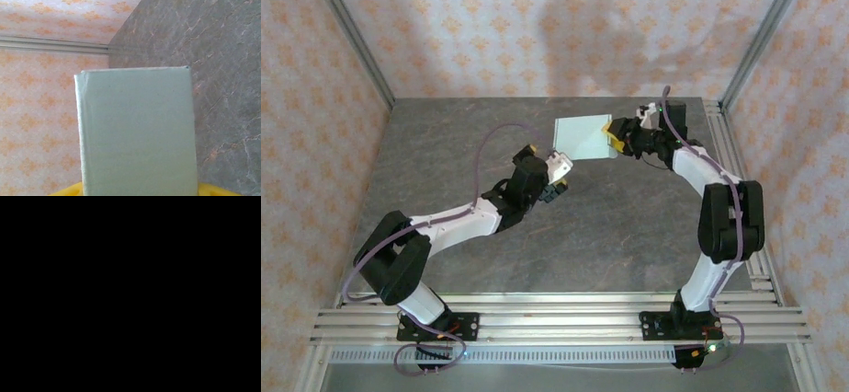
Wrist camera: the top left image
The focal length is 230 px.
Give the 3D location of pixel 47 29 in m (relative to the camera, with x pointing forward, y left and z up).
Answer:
(0.712, 0.251, 0.207)

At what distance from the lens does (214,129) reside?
308mm

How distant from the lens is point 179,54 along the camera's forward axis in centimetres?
39.0

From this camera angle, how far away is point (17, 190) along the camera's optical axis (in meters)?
0.72

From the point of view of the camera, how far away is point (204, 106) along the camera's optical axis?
1.073 feet

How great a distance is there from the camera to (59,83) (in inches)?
31.90

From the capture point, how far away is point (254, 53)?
0.24 m

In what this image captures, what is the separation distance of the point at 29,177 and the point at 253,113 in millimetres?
724

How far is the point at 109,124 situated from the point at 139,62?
49.6 centimetres

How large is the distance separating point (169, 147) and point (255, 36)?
226mm

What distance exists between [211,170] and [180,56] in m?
0.19

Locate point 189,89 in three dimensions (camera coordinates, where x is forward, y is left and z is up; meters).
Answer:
(0.077, -0.021, 0.003)

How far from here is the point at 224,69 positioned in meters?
0.29

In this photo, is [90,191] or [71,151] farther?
[71,151]

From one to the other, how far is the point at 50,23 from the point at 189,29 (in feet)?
1.51

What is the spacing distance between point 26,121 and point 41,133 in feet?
0.19

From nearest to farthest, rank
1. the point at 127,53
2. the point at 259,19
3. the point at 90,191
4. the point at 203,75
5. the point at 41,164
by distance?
1. the point at 90,191
2. the point at 259,19
3. the point at 203,75
4. the point at 127,53
5. the point at 41,164

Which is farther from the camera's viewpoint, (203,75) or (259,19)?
(203,75)

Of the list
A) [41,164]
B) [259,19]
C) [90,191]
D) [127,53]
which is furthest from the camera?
[41,164]

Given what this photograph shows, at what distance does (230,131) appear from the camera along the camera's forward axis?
279 millimetres

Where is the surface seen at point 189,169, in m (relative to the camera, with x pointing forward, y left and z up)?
(0.076, -0.021, -0.025)

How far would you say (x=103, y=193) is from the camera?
0.07 meters

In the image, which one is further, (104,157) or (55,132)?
(55,132)
